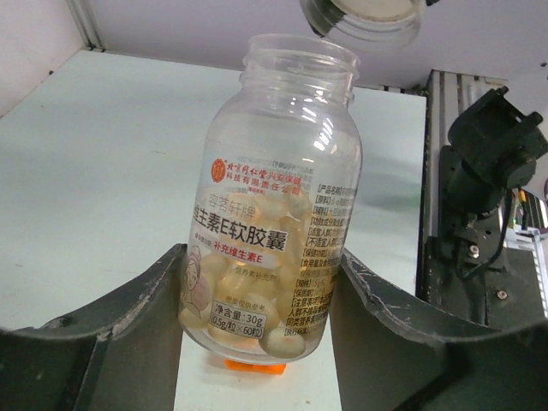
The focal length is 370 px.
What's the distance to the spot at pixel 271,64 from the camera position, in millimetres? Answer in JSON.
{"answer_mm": 100}
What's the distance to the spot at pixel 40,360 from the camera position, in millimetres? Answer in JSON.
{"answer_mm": 47}
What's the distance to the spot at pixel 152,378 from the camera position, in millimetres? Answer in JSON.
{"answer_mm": 86}
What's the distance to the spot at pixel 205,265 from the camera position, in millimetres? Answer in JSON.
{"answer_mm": 105}
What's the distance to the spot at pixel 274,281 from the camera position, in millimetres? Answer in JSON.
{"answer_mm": 101}
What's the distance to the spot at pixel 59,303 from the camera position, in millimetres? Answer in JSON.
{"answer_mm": 413}
